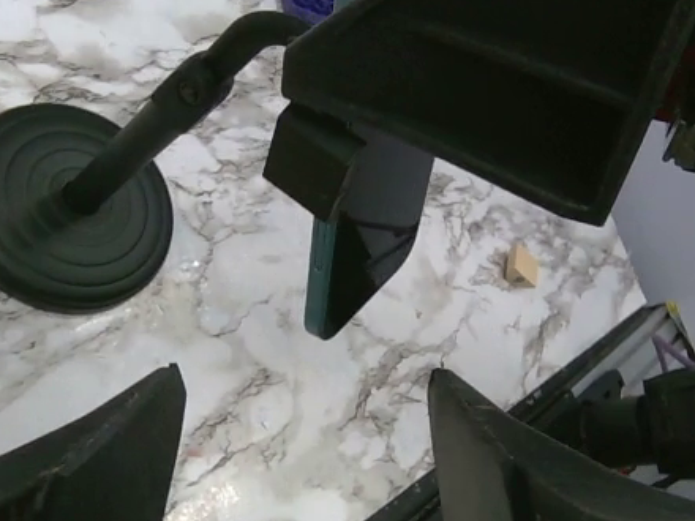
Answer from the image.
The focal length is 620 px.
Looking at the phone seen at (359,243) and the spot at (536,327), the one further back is the spot at (536,327).
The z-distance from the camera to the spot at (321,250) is 6.7 inches.
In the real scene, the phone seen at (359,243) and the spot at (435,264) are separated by 13.8 inches, point to point.
